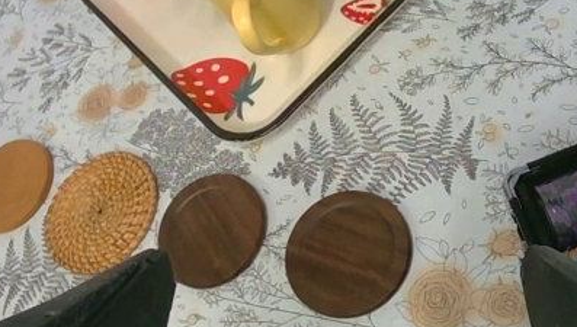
Is it the point at (66, 175) or the point at (349, 173) that's closer to the camera?
1: the point at (66, 175)
2: the point at (349, 173)
=> 2: the point at (349, 173)
how far apart the point at (159, 172) and the point at (147, 156)
=> 2.2 centimeters.
What's the camera depth reading for the point at (147, 156)?
1: 54.5 centimeters
2: 112.8 centimeters
=> 1: 54.5 centimeters
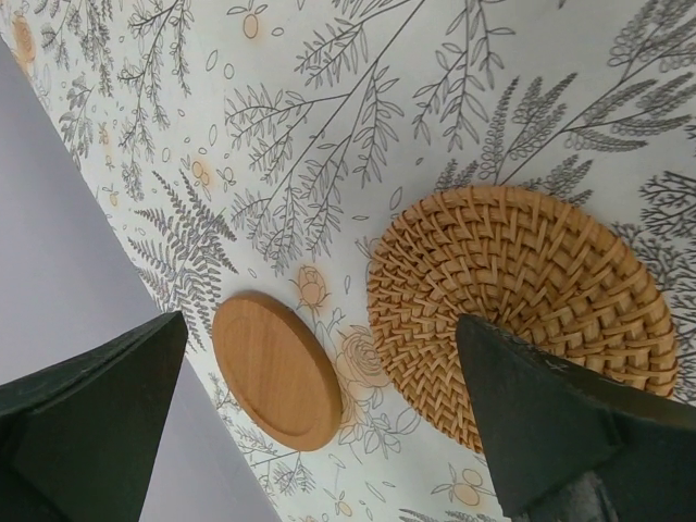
Is it the point at (252, 102) or the point at (457, 76) that's closer to the camera?
1: the point at (252, 102)
2: the point at (457, 76)
=> 2: the point at (457, 76)
how far apart the point at (252, 102) and the point at (63, 46)
1: 11.6 centimeters
2: 23.9 centimeters
3: 34.3 centimeters
4: 16.6 centimeters
=> 4: 16.6 centimeters
What's the camera depth reading for the point at (188, 424)?
1: 4.4 centimeters
2: 38.2 centimeters
3: 9.1 centimeters
4: 18.6 centimeters
=> 2: 38.2 centimeters
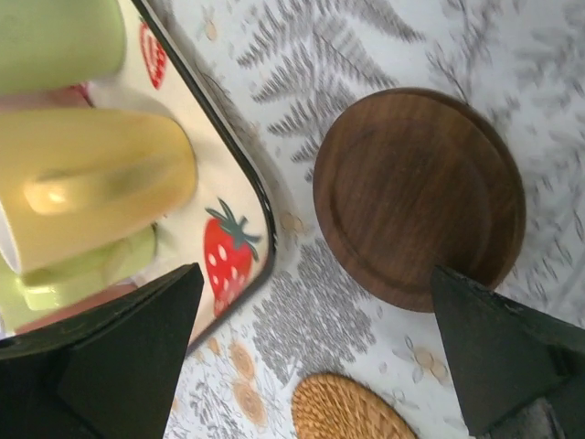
Is it the point at (569, 146) or the point at (260, 219) that's closer to the camera?
1: the point at (260, 219)
2: the point at (569, 146)
=> 2: the point at (569, 146)
how far apart the point at (399, 124) and the point at (82, 416)
1: 7.1 centimeters
2: 2.3 centimeters
3: 12.5 centimeters
4: 4.0 centimeters
=> 3: 12.5 centimeters
What's the camera depth reading for the point at (53, 422)?
1: 11.5 centimeters
2: 7.1 centimeters
=> 2: 7.1 centimeters
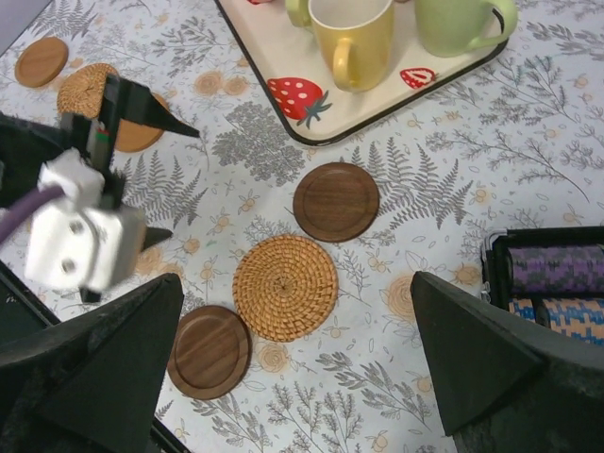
Is it the point at (81, 126) or the point at (433, 101) that's closer to the camera?
1: the point at (433, 101)
2: the point at (81, 126)
=> 2: the point at (81, 126)
how far apart the point at (306, 227) and the point at (387, 429)
1: 29.2 centimeters
2: 20.1 centimeters
=> 2: 20.1 centimeters
What's the camera depth reading for the point at (319, 380)?
1: 25.9 centimeters
2: 37.3 centimeters
=> 2: 37.3 centimeters
